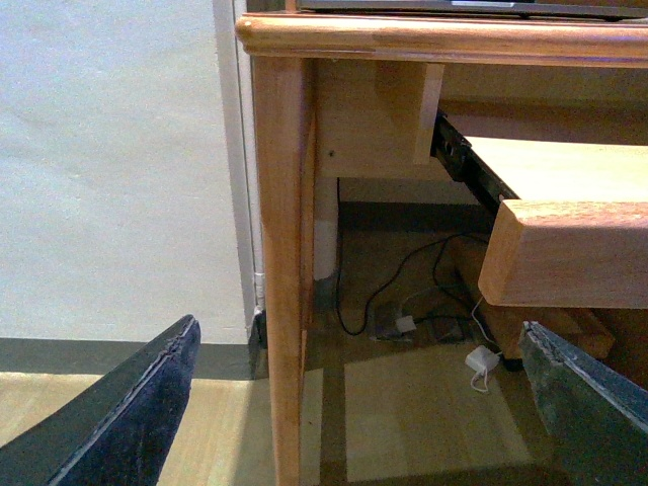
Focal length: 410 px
Along the viewing direction, how far away is the floor at 425,426 (millimetres)? Just the number.
828
Along the viewing direction, how far away is the small white adapter at 481,358 (millimetres)? Just the number.
974
Along the viewing direction, how far away is the pale wall at 112,163 (millimetres)? Just the number.
659
Along the viewing direction, how far away is point 250,304 (millimetres)? Just the number.
856
Along the viewing direction, how far away is point 51,430 (millimetres)? Just the number.
62
Along the viewing direction, how far away is point 419,290 (millimetres)? Just the number.
1244
Which of these is closer to the viewer: point 378,379 or point 569,185?
point 569,185
